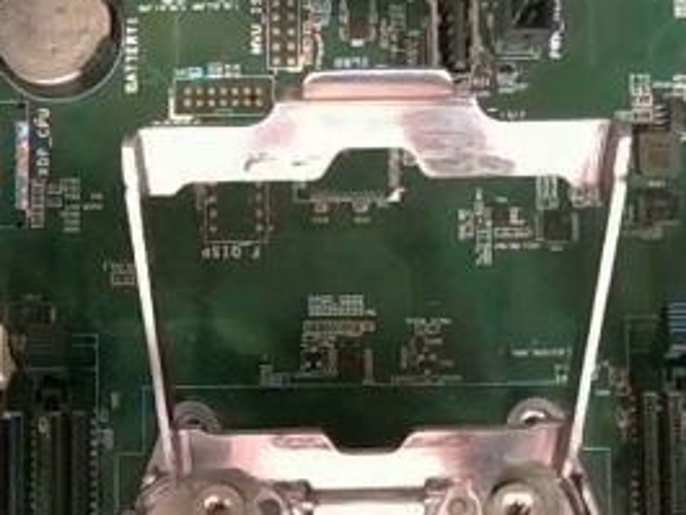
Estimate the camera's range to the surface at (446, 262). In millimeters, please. 170
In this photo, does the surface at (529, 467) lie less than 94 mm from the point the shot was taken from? No.
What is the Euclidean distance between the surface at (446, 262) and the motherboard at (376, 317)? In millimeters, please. 15
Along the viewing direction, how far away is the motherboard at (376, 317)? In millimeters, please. 169
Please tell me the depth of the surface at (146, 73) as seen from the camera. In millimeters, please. 172
